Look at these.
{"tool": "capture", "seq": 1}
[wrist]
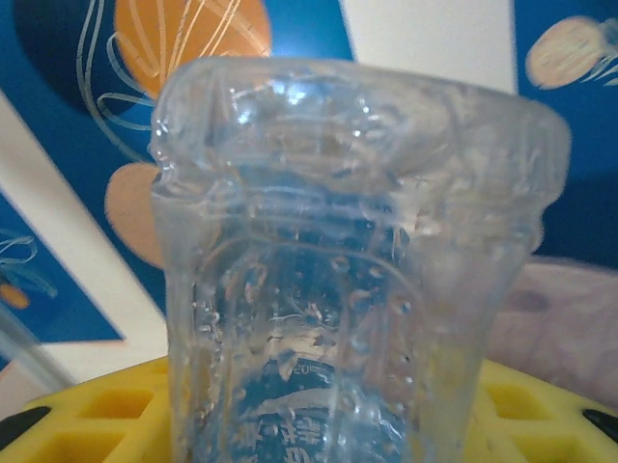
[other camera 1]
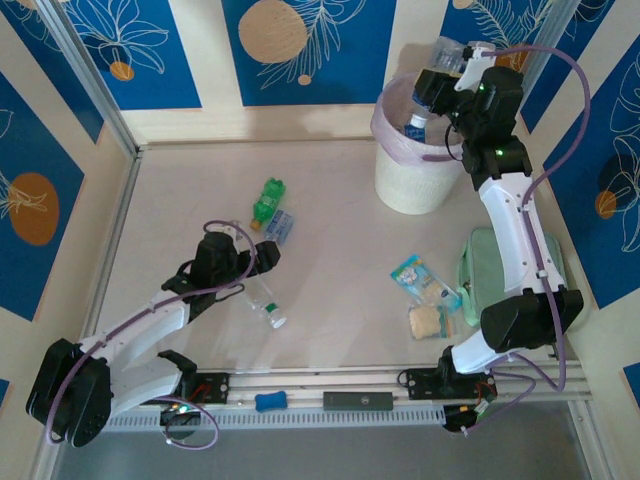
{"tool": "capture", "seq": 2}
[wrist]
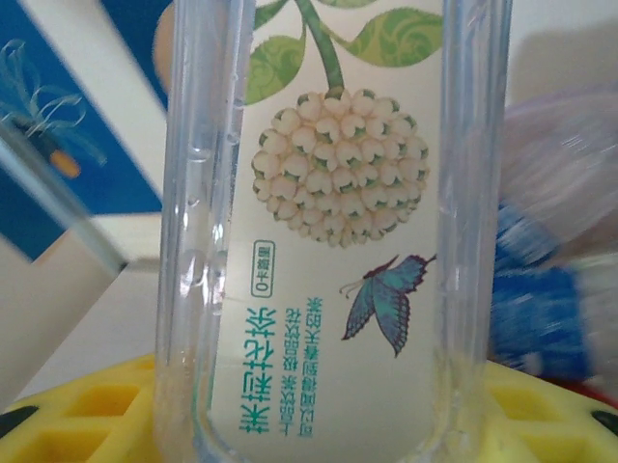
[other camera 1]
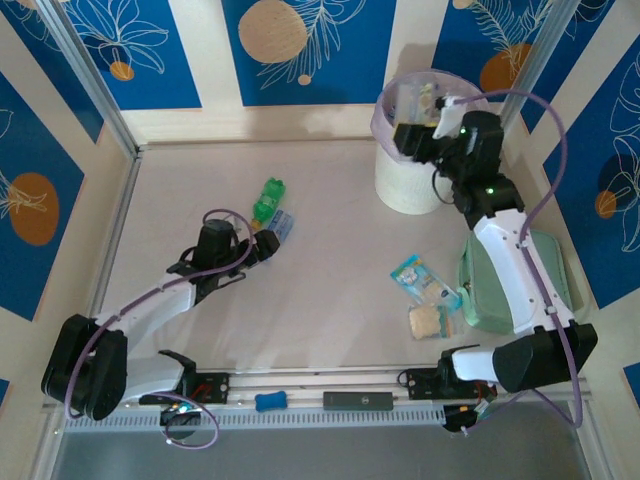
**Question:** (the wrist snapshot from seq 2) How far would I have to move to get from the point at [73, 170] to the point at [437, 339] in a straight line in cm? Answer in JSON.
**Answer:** {"result_cm": 83.5}

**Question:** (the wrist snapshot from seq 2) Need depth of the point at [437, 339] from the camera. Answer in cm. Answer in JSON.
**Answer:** {"result_cm": 6.2}

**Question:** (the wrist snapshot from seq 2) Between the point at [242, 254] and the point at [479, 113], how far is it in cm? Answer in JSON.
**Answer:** {"result_cm": 4.6}

